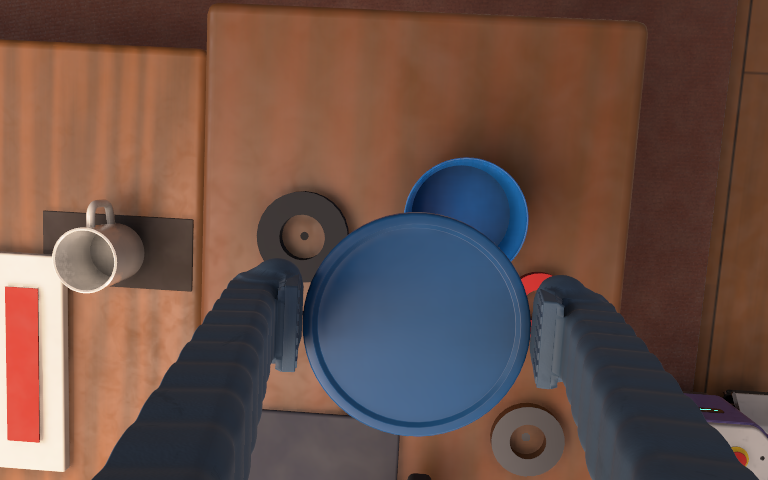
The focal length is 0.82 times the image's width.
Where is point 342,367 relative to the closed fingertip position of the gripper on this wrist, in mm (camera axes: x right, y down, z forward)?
(-35, 24, 2)

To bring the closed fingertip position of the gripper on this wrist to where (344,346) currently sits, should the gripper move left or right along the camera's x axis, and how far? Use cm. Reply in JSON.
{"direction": "left", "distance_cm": 3.4}

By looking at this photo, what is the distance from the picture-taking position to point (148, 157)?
93.2 cm

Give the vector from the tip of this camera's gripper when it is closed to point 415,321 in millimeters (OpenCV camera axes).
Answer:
(-1, 1, -1)

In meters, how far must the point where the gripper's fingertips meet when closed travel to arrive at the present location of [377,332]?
0.02

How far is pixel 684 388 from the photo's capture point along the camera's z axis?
1.37m

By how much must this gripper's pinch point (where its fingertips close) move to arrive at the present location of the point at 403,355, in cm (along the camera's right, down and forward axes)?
(-0.6, 1.8, 0.1)

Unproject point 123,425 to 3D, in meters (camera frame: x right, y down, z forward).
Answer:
(-0.406, 0.289, 0.982)

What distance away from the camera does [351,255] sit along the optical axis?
0.30 metres

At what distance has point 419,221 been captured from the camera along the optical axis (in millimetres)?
292

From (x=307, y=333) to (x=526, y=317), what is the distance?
104 mm

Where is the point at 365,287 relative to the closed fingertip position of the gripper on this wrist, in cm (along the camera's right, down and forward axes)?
(-2.4, -1.5, -0.2)

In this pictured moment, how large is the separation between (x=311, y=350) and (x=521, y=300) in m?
0.10

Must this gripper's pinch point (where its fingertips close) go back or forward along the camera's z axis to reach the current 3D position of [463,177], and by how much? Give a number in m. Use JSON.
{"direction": "forward", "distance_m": 0.273}

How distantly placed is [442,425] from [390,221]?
101mm

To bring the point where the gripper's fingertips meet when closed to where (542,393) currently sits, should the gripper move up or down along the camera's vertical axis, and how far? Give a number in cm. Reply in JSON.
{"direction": "down", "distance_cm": 10.8}

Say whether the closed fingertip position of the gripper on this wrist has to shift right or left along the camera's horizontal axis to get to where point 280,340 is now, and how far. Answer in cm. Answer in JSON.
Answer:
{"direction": "left", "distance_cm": 5.9}

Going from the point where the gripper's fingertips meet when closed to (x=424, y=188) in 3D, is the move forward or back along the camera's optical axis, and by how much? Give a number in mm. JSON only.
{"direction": "forward", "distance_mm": 276}

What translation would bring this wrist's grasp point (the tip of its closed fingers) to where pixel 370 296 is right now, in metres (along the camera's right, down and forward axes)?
(-0.022, -0.011, -0.002)

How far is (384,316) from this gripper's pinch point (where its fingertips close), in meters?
0.01
